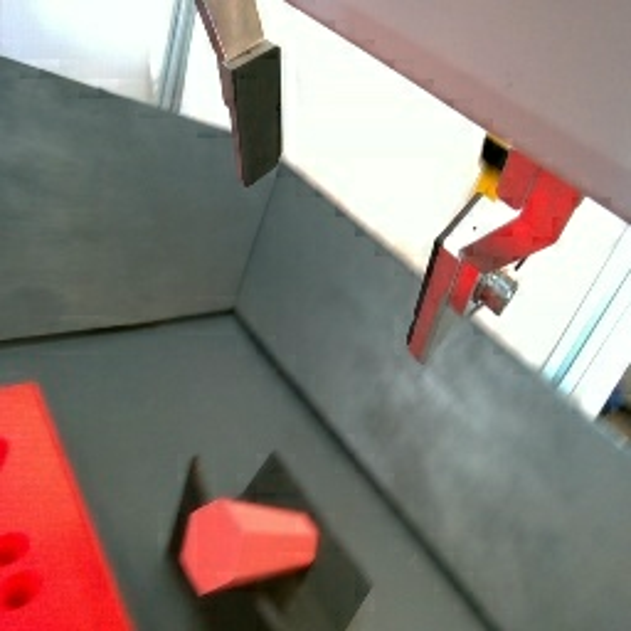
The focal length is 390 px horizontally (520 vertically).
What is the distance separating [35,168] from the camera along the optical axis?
0.378 m

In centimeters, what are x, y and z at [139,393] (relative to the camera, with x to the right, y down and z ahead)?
(-16.9, 5.6, 38.5)

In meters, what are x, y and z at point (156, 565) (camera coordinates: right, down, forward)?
(-0.111, 0.136, 0.280)

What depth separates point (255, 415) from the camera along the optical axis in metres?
0.437

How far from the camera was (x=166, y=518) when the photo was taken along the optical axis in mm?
308

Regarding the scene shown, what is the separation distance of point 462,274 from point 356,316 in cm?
42.0

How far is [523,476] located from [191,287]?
0.426 metres

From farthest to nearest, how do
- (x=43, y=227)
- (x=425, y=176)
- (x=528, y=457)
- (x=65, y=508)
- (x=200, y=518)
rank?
(x=425, y=176) > (x=528, y=457) > (x=43, y=227) > (x=65, y=508) > (x=200, y=518)

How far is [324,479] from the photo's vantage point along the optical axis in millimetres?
413

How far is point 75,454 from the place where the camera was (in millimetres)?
311

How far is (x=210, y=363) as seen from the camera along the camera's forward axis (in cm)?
46.6

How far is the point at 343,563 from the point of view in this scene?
30.9 centimetres

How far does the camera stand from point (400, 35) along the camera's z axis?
0.237ft

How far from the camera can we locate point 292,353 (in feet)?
1.680

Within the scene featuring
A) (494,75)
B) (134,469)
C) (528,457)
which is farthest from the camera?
(528,457)

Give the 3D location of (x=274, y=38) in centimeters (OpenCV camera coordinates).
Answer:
(-6.4, -40.3, 73.4)

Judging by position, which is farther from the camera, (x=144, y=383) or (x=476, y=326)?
(x=476, y=326)

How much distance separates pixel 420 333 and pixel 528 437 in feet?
1.267

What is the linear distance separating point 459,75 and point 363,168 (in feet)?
1.993

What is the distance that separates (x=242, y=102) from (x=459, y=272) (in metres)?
0.089

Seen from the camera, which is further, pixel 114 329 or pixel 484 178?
pixel 484 178

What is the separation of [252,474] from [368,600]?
13.5 centimetres

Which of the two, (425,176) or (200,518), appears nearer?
(200,518)
